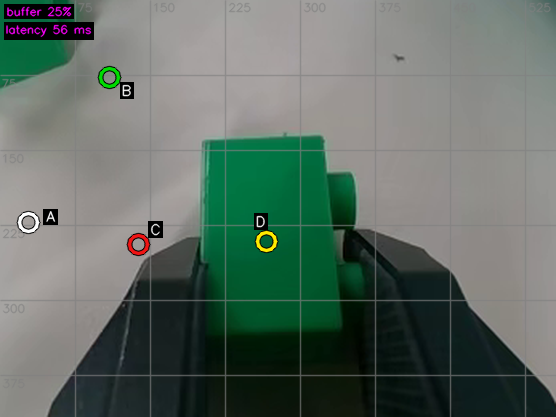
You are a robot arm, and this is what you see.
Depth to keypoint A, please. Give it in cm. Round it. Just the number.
11
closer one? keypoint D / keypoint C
keypoint D
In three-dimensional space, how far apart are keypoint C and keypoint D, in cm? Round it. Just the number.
3
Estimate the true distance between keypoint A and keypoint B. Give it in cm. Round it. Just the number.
4
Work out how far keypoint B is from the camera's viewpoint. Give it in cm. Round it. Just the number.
13
